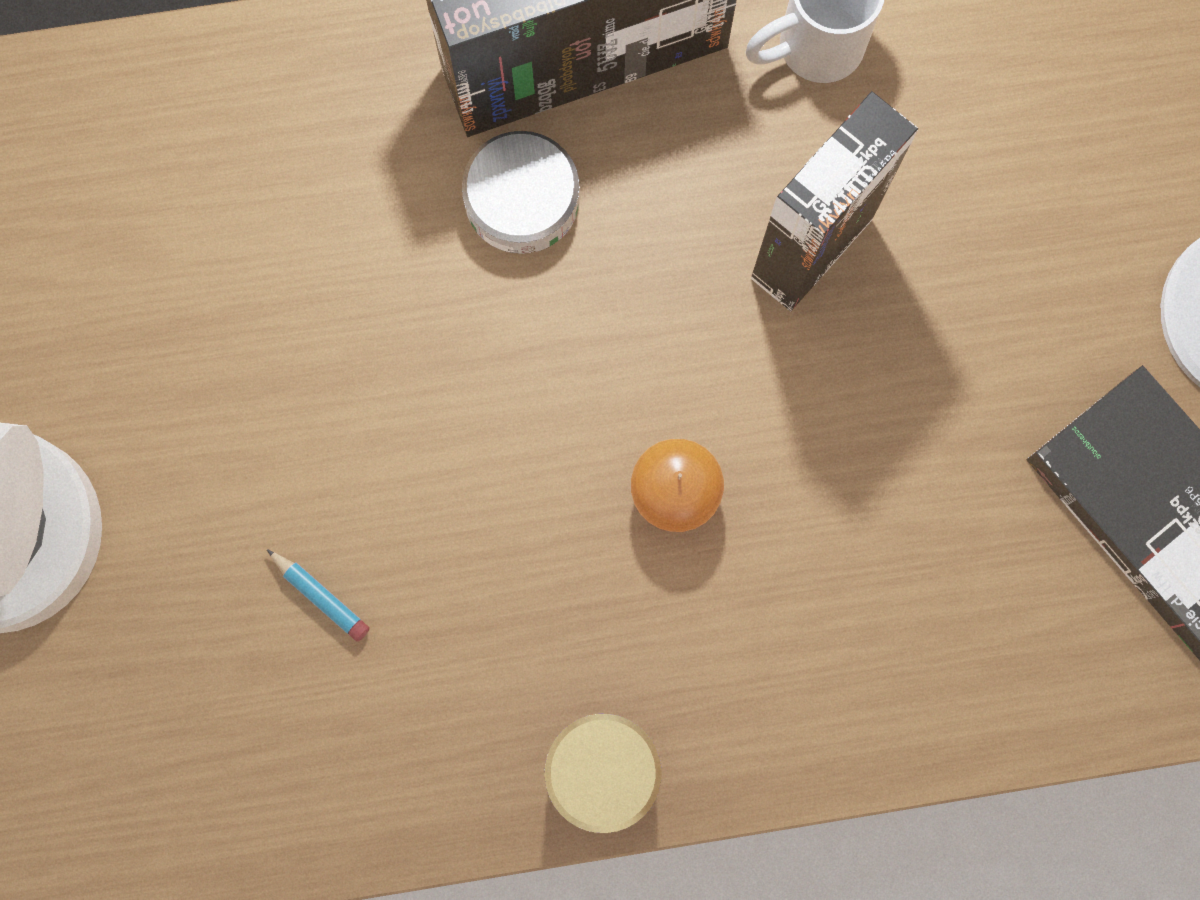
**How far from the camera would you say the can at (521,192) is?
(A) 68.5 cm
(B) 202.9 cm
(C) 117.9 cm**
C

**What's the camera depth reading for pixel (690,529)?
(A) 65.3 cm
(B) 114.0 cm**
B

**Looking at this photo, what's the depth of the mug at (816,42)?
(A) 117.1 cm
(B) 36.6 cm
(C) 65.4 cm**
A

**How much distance separates the camera from the marker at (321,597)?
(A) 114.6 cm
(B) 55.7 cm**
A

**Pixel (840,245) — depth?
(A) 174.8 cm
(B) 115.4 cm**
B

**Please report the distance between the lens and pixel (1067,440).
(A) 733.9 cm
(B) 213.6 cm
(C) 395.9 cm
(D) 115.3 cm**
D

**What's the range from the camera to pixel (657,561)?
(A) 243.2 cm
(B) 26.7 cm
(C) 116.4 cm
(D) 55.7 cm**
C

